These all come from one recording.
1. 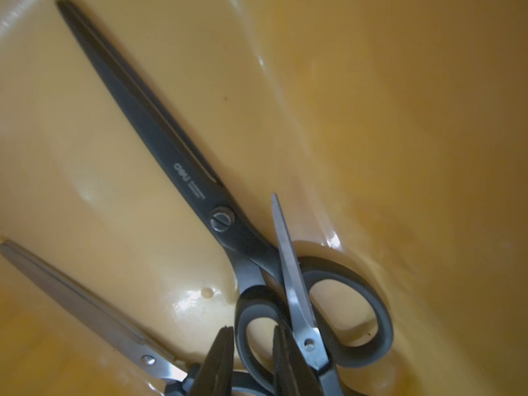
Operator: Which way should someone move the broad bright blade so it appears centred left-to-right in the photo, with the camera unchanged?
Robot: Right.
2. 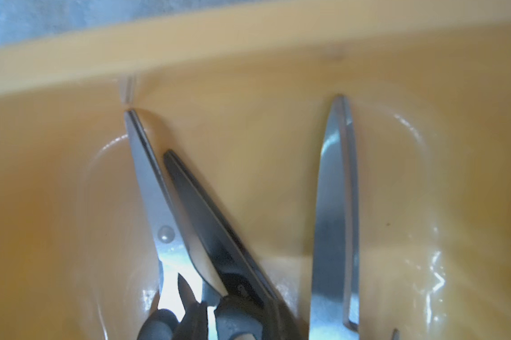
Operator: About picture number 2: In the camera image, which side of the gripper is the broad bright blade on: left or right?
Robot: Right.
